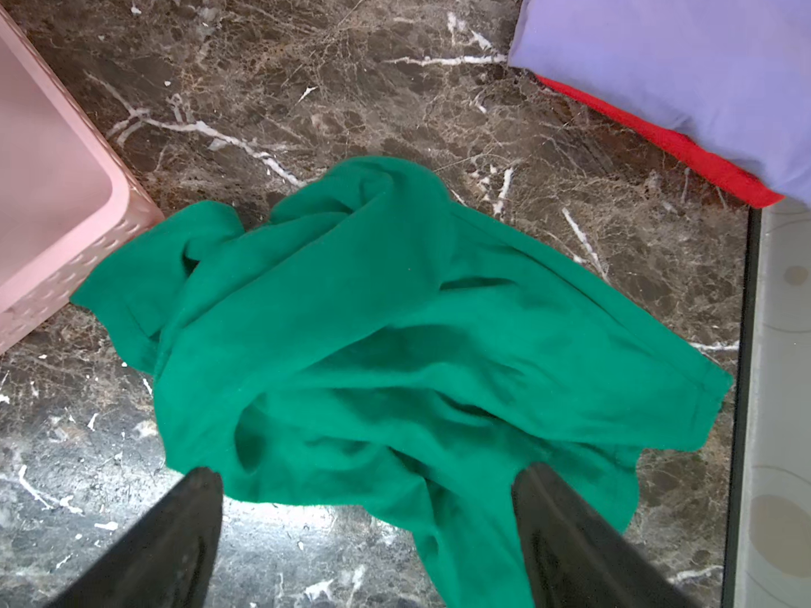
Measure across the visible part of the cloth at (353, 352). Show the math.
Real size ≈ 37.8 cm
Opposite edges: (155, 227), (627, 524)
Size in the image = √((627 − 155)² + (524 − 227)²) = 558 px
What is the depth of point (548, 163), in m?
0.32
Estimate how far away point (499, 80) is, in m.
0.32
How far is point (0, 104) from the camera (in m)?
0.26
